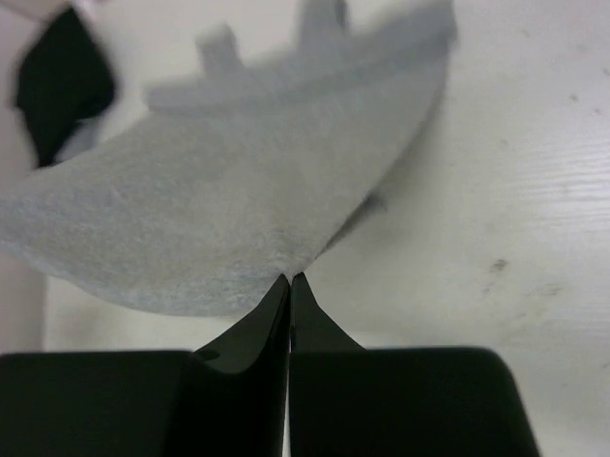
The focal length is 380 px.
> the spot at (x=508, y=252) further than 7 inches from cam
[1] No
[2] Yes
[2] Yes
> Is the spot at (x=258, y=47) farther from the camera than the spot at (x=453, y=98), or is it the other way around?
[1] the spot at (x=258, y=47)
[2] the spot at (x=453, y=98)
[1] the spot at (x=258, y=47)
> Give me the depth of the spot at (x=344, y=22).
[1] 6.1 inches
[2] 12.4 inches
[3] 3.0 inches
[2] 12.4 inches
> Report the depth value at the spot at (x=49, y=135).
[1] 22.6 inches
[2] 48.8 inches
[1] 22.6 inches
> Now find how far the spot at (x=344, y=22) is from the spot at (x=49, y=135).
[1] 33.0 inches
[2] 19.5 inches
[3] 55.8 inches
[2] 19.5 inches
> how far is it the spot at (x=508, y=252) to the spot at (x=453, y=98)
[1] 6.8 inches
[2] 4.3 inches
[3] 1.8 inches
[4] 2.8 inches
[2] 4.3 inches
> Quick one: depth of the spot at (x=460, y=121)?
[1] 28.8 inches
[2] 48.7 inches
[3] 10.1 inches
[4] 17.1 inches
[3] 10.1 inches
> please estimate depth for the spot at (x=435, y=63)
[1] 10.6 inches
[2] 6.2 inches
[1] 10.6 inches
